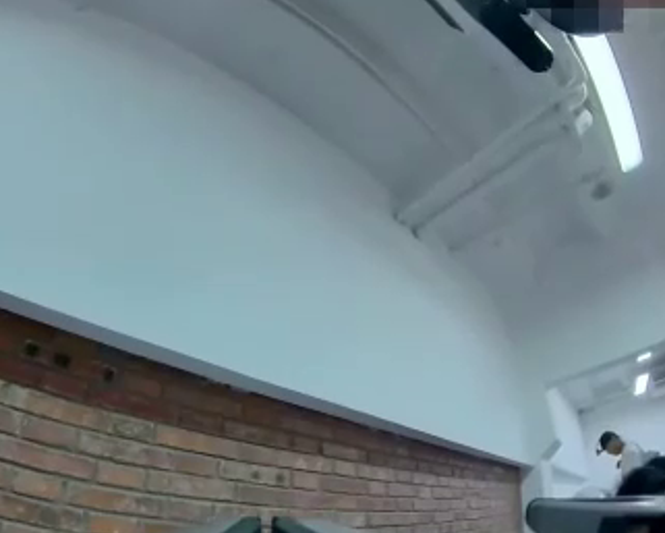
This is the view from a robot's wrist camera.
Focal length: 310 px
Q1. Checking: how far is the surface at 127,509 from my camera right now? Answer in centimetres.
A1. 43.4 centimetres

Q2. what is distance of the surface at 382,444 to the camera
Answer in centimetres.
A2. 112.5 centimetres

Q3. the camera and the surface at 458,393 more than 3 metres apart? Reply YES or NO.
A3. NO

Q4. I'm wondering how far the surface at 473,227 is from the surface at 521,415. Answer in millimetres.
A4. 1578 millimetres

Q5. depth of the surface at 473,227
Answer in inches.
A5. 104.6 inches

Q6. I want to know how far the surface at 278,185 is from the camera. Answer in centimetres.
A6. 133.7 centimetres

